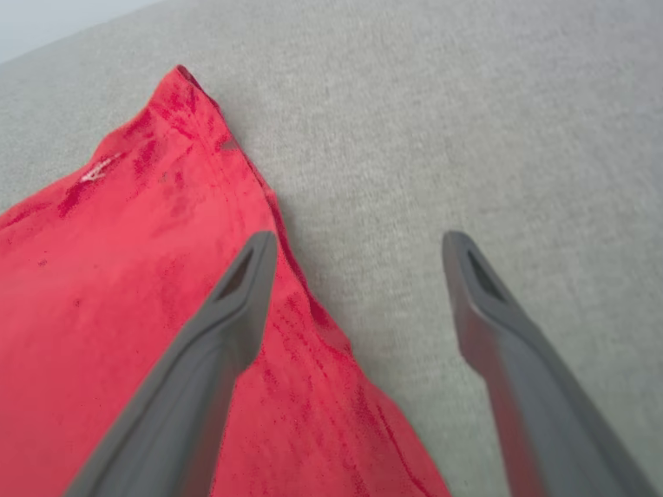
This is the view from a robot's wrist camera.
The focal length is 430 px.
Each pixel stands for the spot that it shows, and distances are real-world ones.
### What distance separates the spot at pixel x=221, y=69 from the spot at pixel x=105, y=325?
17.4 cm.

### Okay, the spot at pixel x=221, y=69 versus the spot at pixel x=548, y=160: which one's closer to the camera?
The spot at pixel x=548, y=160.

### Give me the depth of the spot at pixel x=105, y=325.
18.3 cm.

### Depth estimate for the spot at pixel x=478, y=171, please.
18.2 cm.

### Which has the larger distance to the camera, the spot at pixel x=185, y=136 or the spot at pixel x=114, y=345?
The spot at pixel x=185, y=136.

### How far are the spot at pixel x=478, y=171 and the spot at pixel x=114, y=345 from each other?
16.9 cm.

### Give me the range from the camera to the spot at pixel x=357, y=170.
19.8 cm.

